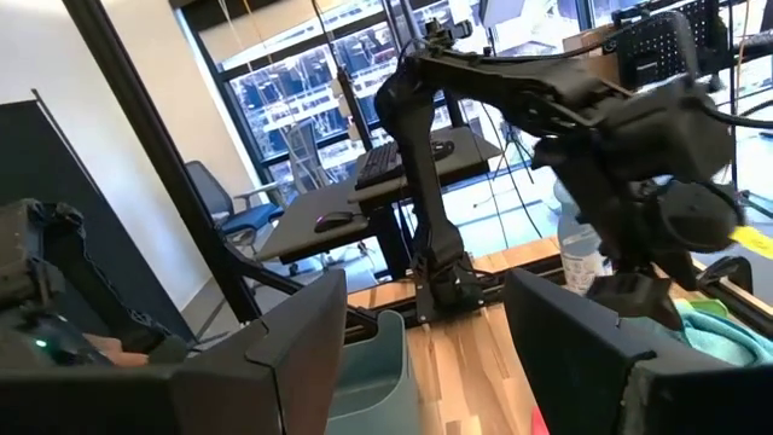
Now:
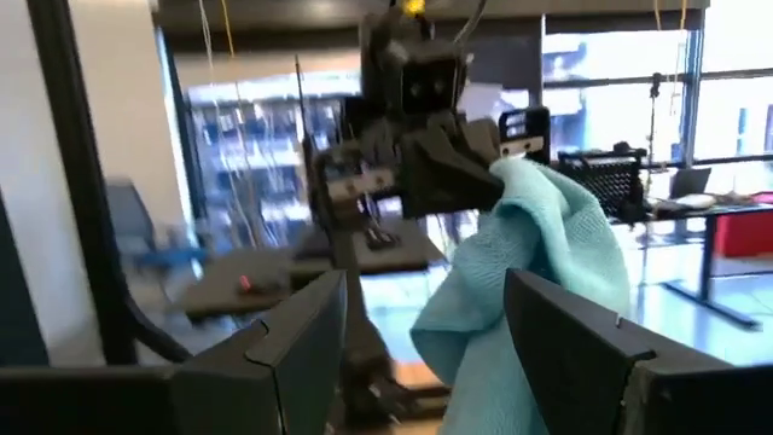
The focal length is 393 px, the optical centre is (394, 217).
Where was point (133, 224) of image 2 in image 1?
[215, 201]
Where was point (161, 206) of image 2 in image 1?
[232, 179]
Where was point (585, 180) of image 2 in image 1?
[649, 38]
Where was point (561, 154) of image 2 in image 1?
[616, 13]
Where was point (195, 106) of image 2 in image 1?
[230, 74]
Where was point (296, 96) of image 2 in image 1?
[320, 35]
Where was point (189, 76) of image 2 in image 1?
[216, 46]
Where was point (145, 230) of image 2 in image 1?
[225, 204]
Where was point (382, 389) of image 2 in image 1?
[466, 282]
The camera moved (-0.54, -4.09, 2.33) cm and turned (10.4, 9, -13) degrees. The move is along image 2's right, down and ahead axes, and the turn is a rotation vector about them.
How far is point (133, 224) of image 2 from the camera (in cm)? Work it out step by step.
Same point in image 1: (215, 201)
Lens distortion: small
Without the rotation = (215, 201) rotated by (-10.4, -9, 13) degrees = (135, 223)
Shift in x = 135 - 133 = 2 px, too small to triangulate
Estimated depth: about 303.9 cm
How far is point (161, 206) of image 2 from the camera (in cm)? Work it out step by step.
Same point in image 1: (232, 179)
Lens distortion: small
Without the rotation = (232, 179) rotated by (-10.4, -9, 13) degrees = (162, 205)
Shift in x = 162 - 161 = 1 px, too small to triangulate
Estimated depth: about 332.5 cm
